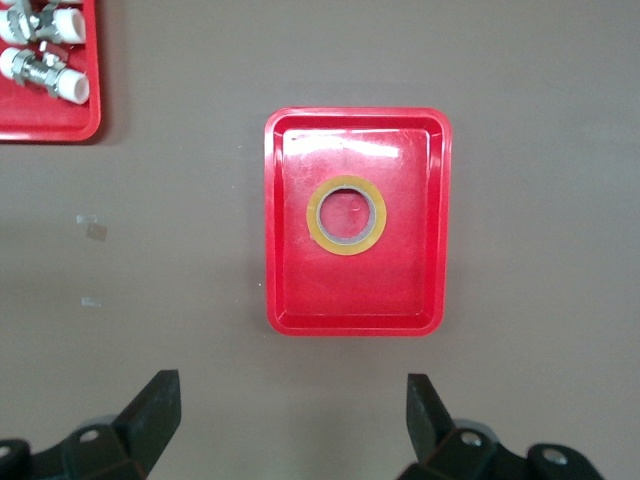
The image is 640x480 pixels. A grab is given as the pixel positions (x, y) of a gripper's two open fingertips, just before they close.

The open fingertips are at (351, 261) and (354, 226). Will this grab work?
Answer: Yes

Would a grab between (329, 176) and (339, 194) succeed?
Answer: Yes

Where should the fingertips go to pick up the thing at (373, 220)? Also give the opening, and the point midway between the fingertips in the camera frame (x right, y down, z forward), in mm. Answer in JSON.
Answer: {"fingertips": [[358, 205], [381, 183]], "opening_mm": 48, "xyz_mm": [70, -70, 574]}

